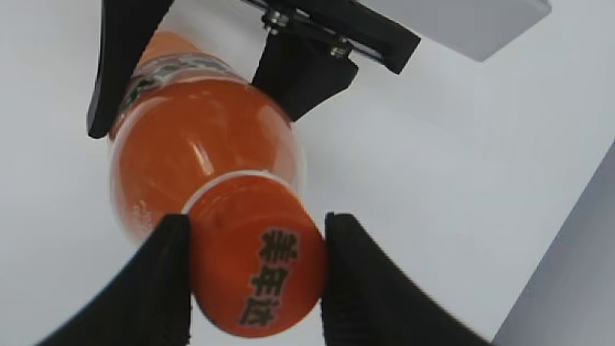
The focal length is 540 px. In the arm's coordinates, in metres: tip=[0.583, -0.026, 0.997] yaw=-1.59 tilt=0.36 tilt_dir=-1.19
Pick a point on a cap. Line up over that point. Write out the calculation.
Cap: at (260, 274)
Going straight down, the gripper lands at: (259, 258)
Gap right in the image: about -0.004 m
Gap up in the image: about 0.003 m
Image right, in the arm's axes = (cos(yaw), sin(yaw)) = (cos(-1.59), sin(-1.59)) = (-0.019, -1.000)
Image up, in the arm's axes = (-sin(yaw), cos(yaw)) = (1.000, -0.019)
Move = gap right * image right + gap up * image up = -0.004 * (-0.019, -1.000) + 0.003 * (1.000, -0.019) = (0.003, 0.004) m
New position = tip + move = (0.583, -0.026) + (0.003, 0.004) = (0.586, -0.022) m
Length of the move = sqrt(0.003^2 + 0.004^2) = 0.005 m
Lined up already (within 0.02 m)? 0.005 < 0.02, so yes
